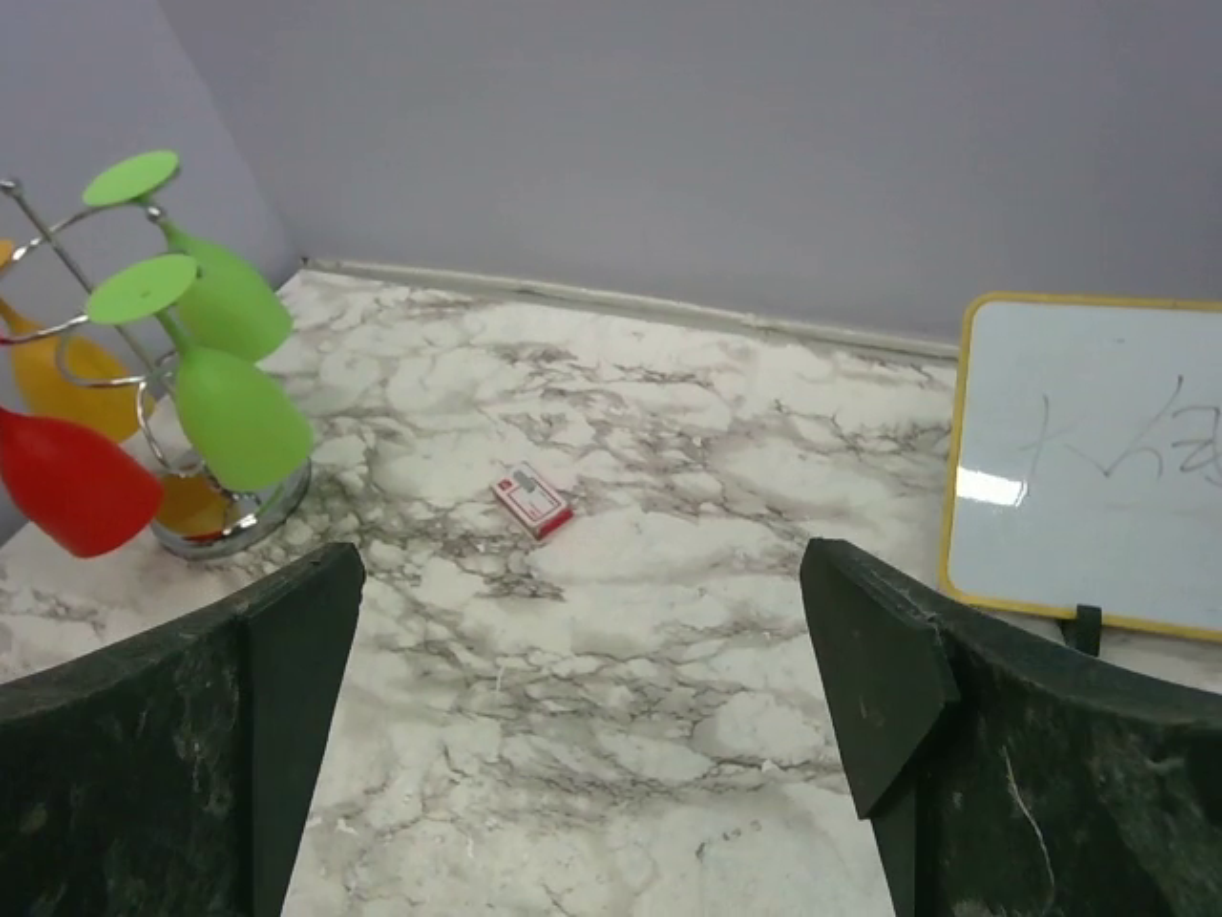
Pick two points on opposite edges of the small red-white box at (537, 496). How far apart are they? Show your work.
True span: about 4.0 cm
Opposite edges: (516, 518), (549, 484)
Span in pixels = sqrt((549 - 516)^2 + (518 - 484)^2) = 47 px
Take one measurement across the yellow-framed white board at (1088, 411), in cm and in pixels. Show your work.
True span: about 19.9 cm
Opposite edges: (1080, 602), (1094, 299)
Span in pixels = sqrt((1094 - 1080)^2 + (602 - 299)^2) = 303 px
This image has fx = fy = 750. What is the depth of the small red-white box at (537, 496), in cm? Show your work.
Distance = focal length * true span / span in pixels = 750 * 4.0 / 47 = 63.8 cm
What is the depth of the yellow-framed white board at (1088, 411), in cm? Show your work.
Distance = focal length * true span / span in pixels = 750 * 19.9 / 303 = 49.3 cm
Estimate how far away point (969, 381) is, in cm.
50.7
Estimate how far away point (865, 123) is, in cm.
58.4
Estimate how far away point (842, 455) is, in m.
0.620
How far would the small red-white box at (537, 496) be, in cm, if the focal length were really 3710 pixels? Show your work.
Distance = focal length * true span / span in pixels = 3710 * 4.0 / 47 = 315.7 cm
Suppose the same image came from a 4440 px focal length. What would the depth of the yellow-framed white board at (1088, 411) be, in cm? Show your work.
Distance = focal length * true span / span in pixels = 4440 * 19.9 / 303 = 291.6 cm
